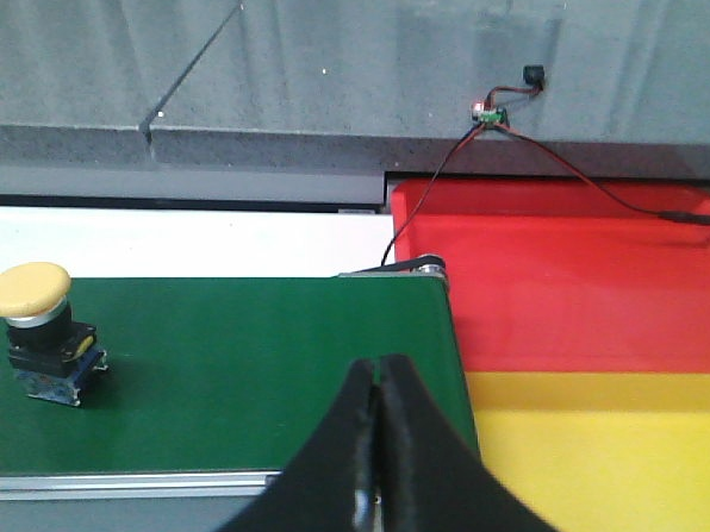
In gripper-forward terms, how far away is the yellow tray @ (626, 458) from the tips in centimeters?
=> 21.1 cm.
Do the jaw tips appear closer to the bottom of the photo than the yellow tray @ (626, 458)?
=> No.
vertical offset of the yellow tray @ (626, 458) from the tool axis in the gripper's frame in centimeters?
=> 19.3 cm down.
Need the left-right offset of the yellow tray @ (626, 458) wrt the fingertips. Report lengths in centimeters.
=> 15.5 cm right.
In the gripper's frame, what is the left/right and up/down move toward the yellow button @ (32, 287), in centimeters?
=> 16.6 cm left, 4.6 cm down.
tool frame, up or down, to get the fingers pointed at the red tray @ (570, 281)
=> Down.
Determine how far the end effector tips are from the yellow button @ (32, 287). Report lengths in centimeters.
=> 23.2 cm.
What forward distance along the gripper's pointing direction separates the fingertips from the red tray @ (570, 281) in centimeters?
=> 37.8 cm.
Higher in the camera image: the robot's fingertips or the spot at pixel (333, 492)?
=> The robot's fingertips.
